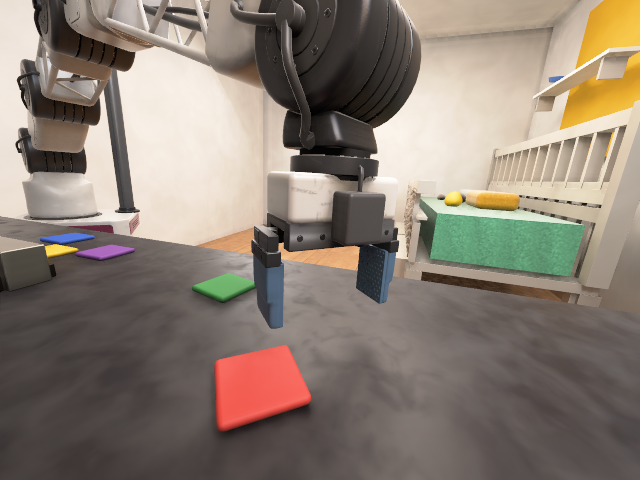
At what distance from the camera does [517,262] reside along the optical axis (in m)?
1.543

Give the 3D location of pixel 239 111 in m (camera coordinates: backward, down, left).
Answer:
(-3.579, -1.806, 1.131)

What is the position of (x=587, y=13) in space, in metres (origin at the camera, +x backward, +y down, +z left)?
(-2.370, -2.107, -2.489)

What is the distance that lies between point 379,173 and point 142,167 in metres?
2.960

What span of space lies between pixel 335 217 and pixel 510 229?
1.748 meters

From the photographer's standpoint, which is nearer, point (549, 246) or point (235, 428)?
point (235, 428)

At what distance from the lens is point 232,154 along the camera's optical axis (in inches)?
139.56

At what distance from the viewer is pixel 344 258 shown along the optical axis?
2899 millimetres

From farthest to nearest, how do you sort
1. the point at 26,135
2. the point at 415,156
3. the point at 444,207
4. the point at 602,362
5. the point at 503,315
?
the point at 415,156
the point at 444,207
the point at 26,135
the point at 503,315
the point at 602,362

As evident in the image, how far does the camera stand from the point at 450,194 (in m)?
2.120

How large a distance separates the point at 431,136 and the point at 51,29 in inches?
151.47

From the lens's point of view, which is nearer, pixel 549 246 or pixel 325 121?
pixel 325 121

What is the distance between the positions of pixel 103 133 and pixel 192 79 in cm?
121.2

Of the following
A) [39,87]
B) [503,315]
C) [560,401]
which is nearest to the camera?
[560,401]

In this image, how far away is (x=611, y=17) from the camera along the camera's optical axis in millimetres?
1989

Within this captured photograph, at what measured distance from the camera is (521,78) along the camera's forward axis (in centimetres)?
312.0

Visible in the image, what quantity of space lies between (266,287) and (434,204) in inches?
91.57

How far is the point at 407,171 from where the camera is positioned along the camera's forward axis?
3.722 m

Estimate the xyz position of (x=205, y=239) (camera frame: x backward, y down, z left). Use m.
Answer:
(-3.234, -0.006, 1.454)

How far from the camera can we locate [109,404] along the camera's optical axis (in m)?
0.165

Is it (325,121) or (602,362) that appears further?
(602,362)

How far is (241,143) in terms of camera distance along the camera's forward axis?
3710 mm

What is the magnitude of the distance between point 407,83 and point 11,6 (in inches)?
101.39
